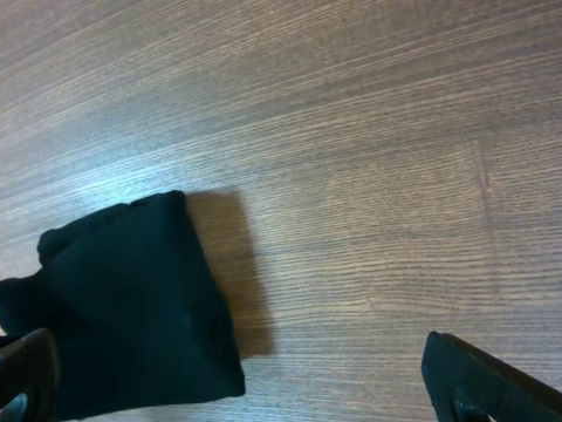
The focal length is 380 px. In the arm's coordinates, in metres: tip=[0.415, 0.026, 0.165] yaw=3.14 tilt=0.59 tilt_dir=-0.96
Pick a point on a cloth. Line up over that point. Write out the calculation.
Cloth: at (124, 294)
Spot straight below the gripper: (343, 271)
Offset right in the image ~ -0.155 m
Offset up in the image ~ -0.020 m
Image right, in the arm's axes = (cos(yaw), sin(yaw)) = (cos(3.14), sin(3.14)) = (-1.000, 0.002)
Image up, in the arm's axes = (-sin(yaw), cos(yaw)) = (-0.002, -1.000)
Move = offset right * image right + offset up * image up = -0.155 * (-1.000, 0.002) + (-0.020) * (-0.002, -1.000) = (0.155, 0.020) m
Target = tip + move = (0.415, 0.026) + (0.155, 0.020) = (0.570, 0.046) m
Length of the move = sqrt(0.155**2 + 0.020**2) = 0.156 m
Already lined up (within 0.02 m)? 0.156 >= 0.02, so no
